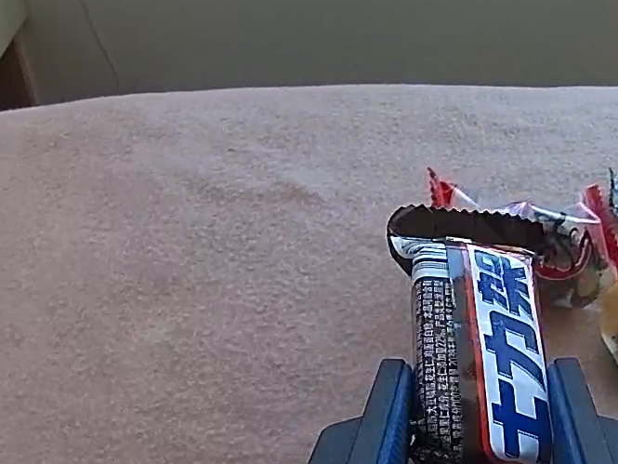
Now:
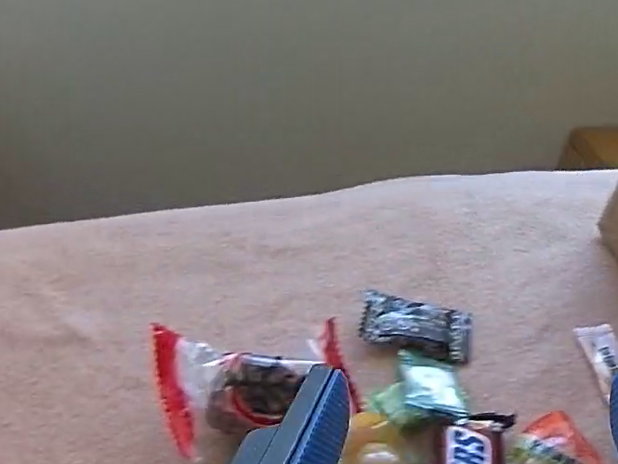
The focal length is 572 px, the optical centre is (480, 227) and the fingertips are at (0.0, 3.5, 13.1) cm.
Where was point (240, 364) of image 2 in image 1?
[531, 212]
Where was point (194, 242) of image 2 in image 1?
[422, 113]
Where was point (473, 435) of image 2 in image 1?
out of view
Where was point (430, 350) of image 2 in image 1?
out of view
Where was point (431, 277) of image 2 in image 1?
out of view
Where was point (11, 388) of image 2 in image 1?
[218, 244]
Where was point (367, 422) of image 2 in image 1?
out of view
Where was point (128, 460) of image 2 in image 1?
[377, 321]
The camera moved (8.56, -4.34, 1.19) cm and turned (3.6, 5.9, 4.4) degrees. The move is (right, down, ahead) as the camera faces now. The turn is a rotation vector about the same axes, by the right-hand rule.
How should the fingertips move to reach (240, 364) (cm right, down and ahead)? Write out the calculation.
Match in image 1: (531, 212)
Lens distortion: too large to triangulate
Depth by eye ≈ 19.5 cm
Right of the camera ≈ -8.9 cm
Down from the camera ≈ 5.1 cm
Offset = (right, down, depth) - fingertips = (-8.9, 5.1, 19.5) - (0.0, 3.5, 13.1) = (-8.9, 1.6, 6.4) cm
Between the fingers? no
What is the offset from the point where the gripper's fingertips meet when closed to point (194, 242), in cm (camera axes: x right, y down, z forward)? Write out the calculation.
Match in image 1: (422, 113)
Lens distortion: too large to triangulate
Depth by eye ≈ 27.0 cm
Right of the camera ≈ -14.8 cm
Down from the camera ≈ 0.8 cm
Offset = (right, down, depth) - fingertips = (-14.8, 0.8, 27.0) - (0.0, 3.5, 13.1) = (-14.8, -2.7, 13.9) cm
Between the fingers? no
